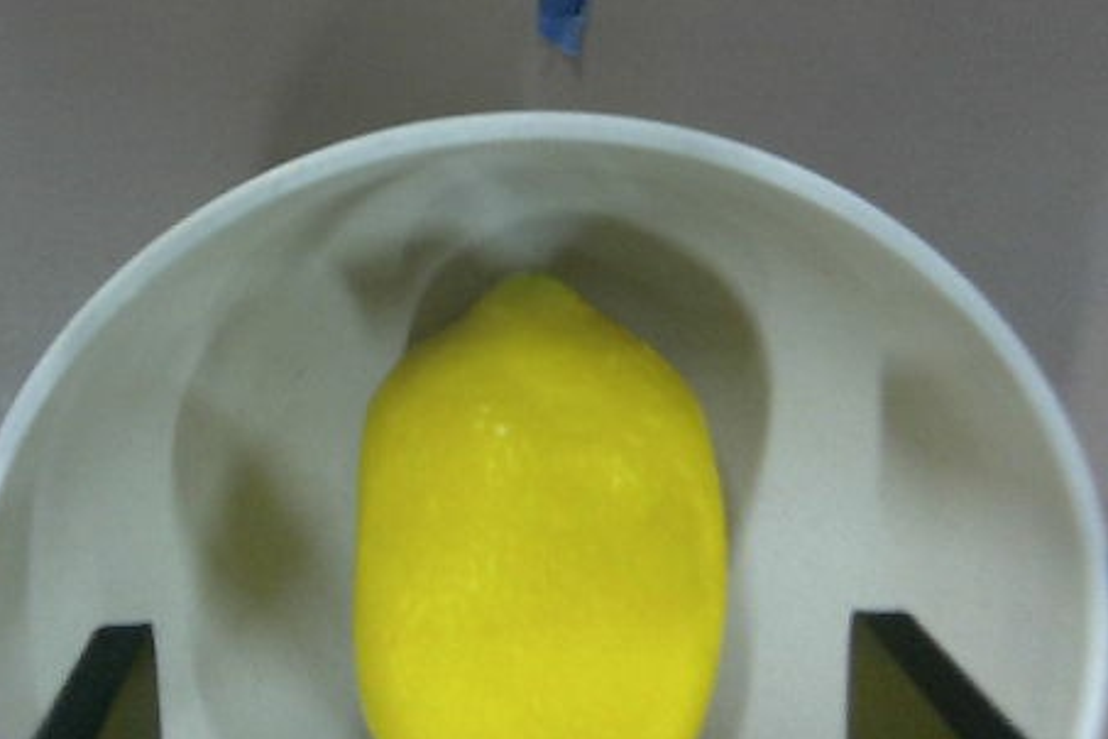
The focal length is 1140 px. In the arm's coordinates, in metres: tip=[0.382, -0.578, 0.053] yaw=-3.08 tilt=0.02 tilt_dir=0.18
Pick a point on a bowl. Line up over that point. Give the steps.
Bowl: at (169, 471)
Going straight down, the gripper lands at: (494, 639)
Error right in the picture ≈ -0.052 m
Error up in the picture ≈ 0.015 m
Picture right, in the arm's axes = (cos(yaw), sin(yaw)) = (cos(-3.08), sin(-3.08)) = (-0.998, -0.062)
Picture up, in the arm's axes = (-sin(yaw), cos(yaw)) = (0.062, -0.998)
Move = error right · picture right + error up · picture up = -0.052 · (-0.998, -0.062) + 0.015 · (0.062, -0.998) = (0.053, -0.012) m
New position = tip + move = (0.382, -0.578) + (0.053, -0.012) = (0.435, -0.590) m
Distance to move = √(0.053² + (-0.012)²) = 0.054 m
Lined up before moving (within 0.02 m)? 0.054 ≥ 0.02, so no
